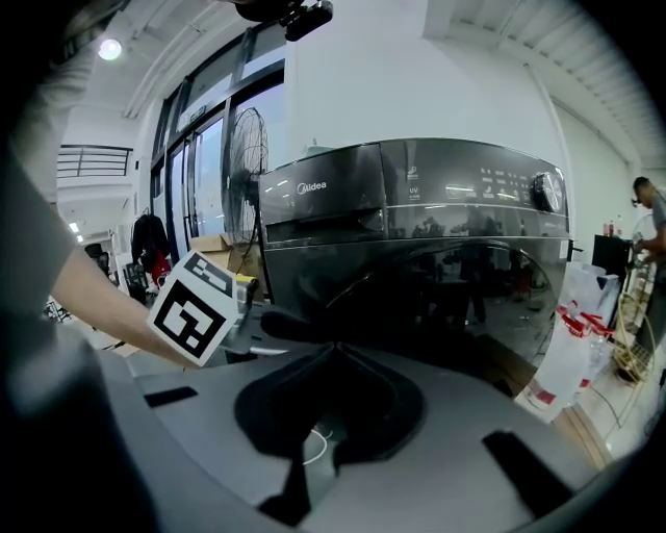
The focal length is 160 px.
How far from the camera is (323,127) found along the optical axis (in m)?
0.854

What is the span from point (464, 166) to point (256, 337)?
1.043ft

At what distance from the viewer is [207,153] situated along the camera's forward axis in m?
1.461

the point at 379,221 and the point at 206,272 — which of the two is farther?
the point at 379,221

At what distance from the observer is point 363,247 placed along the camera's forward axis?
0.686ft

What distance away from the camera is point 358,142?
834 mm

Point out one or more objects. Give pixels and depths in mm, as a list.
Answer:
- fan (246, 156): 828 mm

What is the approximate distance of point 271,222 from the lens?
0.246 m

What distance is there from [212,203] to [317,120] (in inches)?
62.43

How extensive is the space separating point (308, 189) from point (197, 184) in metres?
2.515

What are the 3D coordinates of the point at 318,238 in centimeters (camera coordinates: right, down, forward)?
(-2.5, -3.8, 22.6)

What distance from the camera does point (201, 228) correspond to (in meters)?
1.733

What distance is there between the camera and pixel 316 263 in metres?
0.236

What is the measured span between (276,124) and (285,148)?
0.258m

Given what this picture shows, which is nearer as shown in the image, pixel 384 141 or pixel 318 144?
pixel 384 141

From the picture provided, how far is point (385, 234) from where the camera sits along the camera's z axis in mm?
197

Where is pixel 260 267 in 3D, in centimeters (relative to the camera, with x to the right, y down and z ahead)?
(-69.3, 2.0, 136.9)
